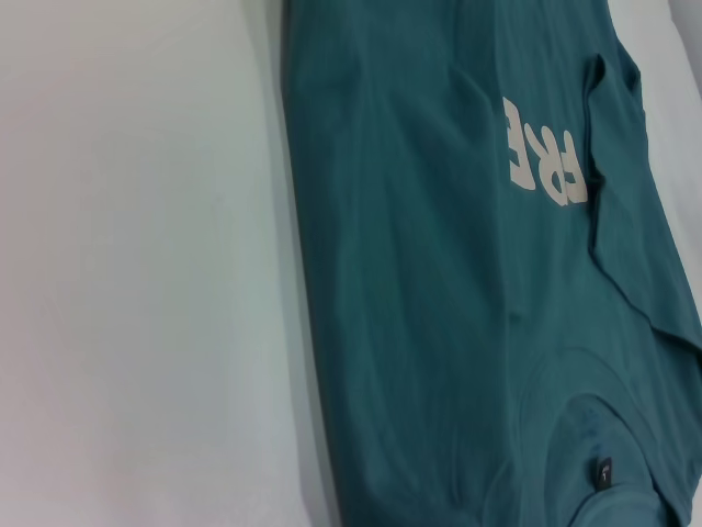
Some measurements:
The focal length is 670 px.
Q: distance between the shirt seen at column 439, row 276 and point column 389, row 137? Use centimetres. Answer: 5.7 centimetres.
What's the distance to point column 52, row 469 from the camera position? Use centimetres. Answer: 14.0 centimetres.
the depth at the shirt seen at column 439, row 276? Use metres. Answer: 0.247 metres.
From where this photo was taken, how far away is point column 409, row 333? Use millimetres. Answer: 232 millimetres.
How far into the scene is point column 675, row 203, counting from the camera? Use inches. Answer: 23.9 inches.
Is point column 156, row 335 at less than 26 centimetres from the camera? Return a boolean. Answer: True
